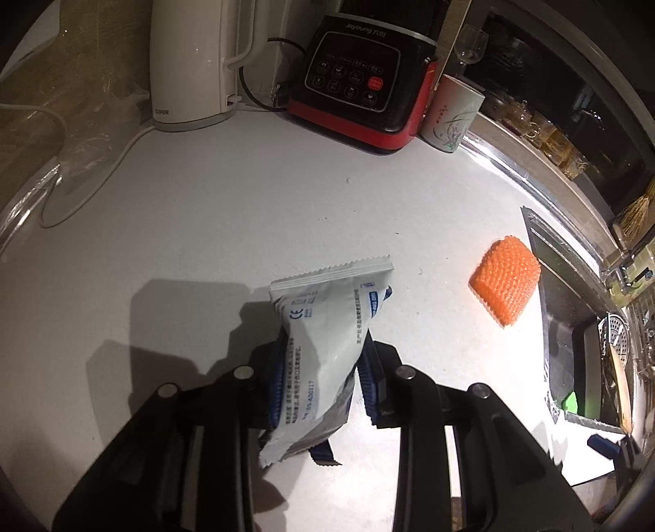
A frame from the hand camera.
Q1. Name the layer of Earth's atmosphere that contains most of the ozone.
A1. The stratosphere

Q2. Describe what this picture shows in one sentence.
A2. A black two-fingered gripper holds a white packet over a pale kitchen counter, with appliances at the back and a sink on the right.

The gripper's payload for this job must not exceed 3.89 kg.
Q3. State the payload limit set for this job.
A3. 3.89 kg

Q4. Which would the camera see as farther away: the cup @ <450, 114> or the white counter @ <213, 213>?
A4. cup

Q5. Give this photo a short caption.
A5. Gripper holding a packet over a kitchen counter

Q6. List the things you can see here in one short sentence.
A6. There is a white packet, an orange sponge, a white kettle, a black and red appliance base, a patterned cup, some glassware and a sink.

